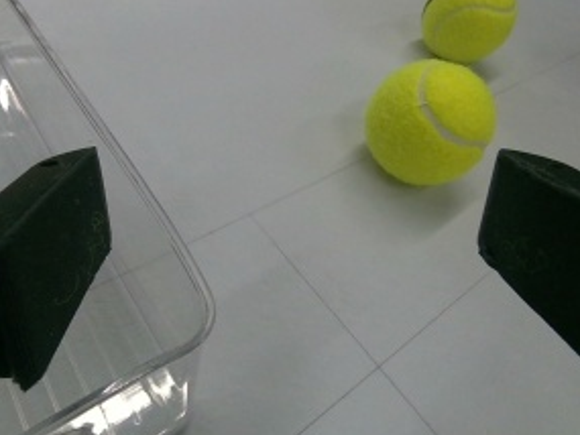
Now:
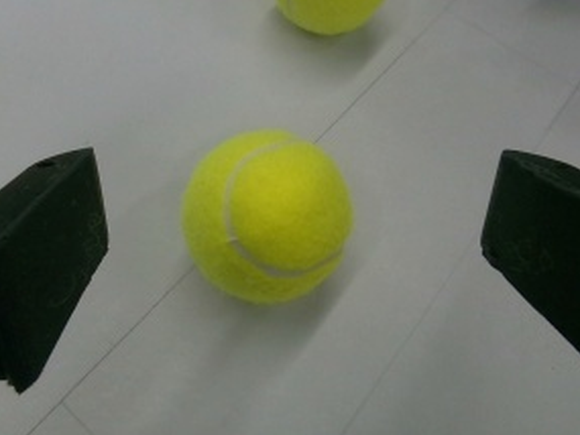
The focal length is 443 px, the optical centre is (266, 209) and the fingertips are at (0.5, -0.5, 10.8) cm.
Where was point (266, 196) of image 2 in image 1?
[451, 80]
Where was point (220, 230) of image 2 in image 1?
[414, 98]
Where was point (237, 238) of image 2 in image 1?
[427, 102]
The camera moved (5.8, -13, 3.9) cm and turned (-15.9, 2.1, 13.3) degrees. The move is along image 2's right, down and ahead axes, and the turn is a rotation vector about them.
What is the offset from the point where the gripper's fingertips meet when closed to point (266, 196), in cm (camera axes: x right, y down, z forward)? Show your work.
Same point in image 1: (451, 80)
Lens distortion: small
Corrected for the turn = (451, 80) rotated by (15.9, -2.1, -13.3) degrees = (403, -110)
Disparity in y = -110 - 196 = -306 px
Pixels from centre = -110 - 209 = -319 px
Depth = (focal length × move down - pixels from centre × move ahead) / disparity = (443 × (-13) - (-319) × 3.9) / (-306) = (-5759 - (-1244.1)) / (-306) = -4514.9 / (-306) = 14.8 cm
Right of the camera = (x - centre x) × depth / focal length = (266 - 266) × 14.8 / 443 = 0.0 cm
Down from the camera = (y - centre y) × depth / focal length = (196 - 209) × 14.8 / 443 = -0.4 cm
From the fingertips = (right, down, depth) - fingertips = (0.0, -0.4, 14.8) - (0.5, -0.5, 10.8) = (-0.5, 0.1, 4.0) cm
Between the fingers? no
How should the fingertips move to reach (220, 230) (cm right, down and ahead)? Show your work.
Same point in image 1: (414, 98)
Lens distortion: small
Corrected for the turn = (414, 98) rotated by (15.9, -2.1, -13.3) degrees = (366, -78)
Disparity in y = -78 - 230 = -308 px
Pixels from centre = -78 - 209 = -287 px
Depth = (focal length × move down - pixels from centre × move ahead) / disparity = (443 × (-13) - (-287) × 3.9) / (-308) = (-5759 - (-1119.3)) / (-308) = -4639.7 / (-308) = 15.1 cm
Right of the camera = (x - centre x) × depth / focal length = (220 - 266) × 15.1 / 443 = -1.6 cm
Down from the camera = (y - centre y) × depth / focal length = (230 - 209) × 15.1 / 443 = 0.7 cm
From the fingertips = (right, down, depth) - fingertips = (-1.6, 0.7, 15.1) - (0.5, -0.5, 10.8) = (-2.1, 1.2, 4.3) cm
Between the fingers? no
